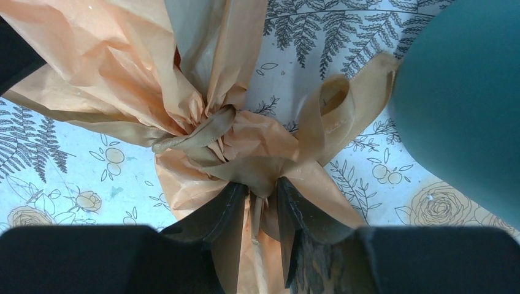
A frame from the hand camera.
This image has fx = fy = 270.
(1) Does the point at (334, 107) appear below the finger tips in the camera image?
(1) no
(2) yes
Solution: 1
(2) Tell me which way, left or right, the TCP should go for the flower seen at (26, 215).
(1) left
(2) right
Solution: 1
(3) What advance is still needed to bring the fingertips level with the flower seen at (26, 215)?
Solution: 0.6 cm
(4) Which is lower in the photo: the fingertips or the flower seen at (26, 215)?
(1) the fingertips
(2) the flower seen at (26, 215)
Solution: 2
